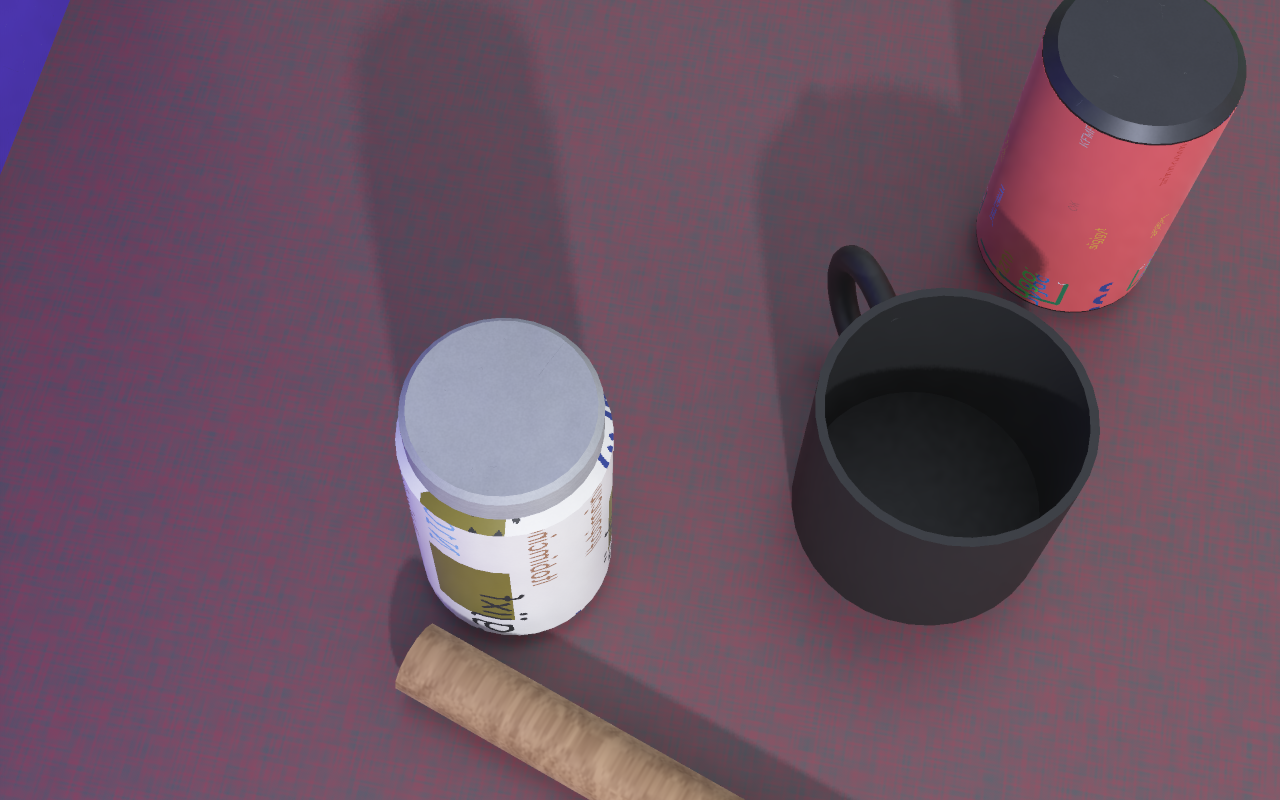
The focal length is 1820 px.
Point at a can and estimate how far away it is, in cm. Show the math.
Location: (1106, 146)
Edge pixels: (1014, 114), (1195, 180)
Span in pixels = √((1195 − 1014)² + (180 − 114)²) = 193 px
Actual span ≈ 6.4 cm
Depth = focal length × actual span / span in pixels = 1820 × 6.4 / 193 = 60.4 cm
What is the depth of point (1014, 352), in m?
0.61
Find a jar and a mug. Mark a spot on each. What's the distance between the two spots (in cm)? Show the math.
Jar: pixel (508, 473), depth ≈ 52.0 cm
Mug: pixel (937, 447), depth ≈ 65.3 cm
Difference in the image plane ≈ 14.4 cm
Depth difference = 65.3 − 52.0 = 13.3 cm
Distance = √(difference in the image plane² + depth difference²) = √(14.4² + 13.3²) = 19.6 cm
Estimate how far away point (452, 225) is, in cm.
69.2
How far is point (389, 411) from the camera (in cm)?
65.9
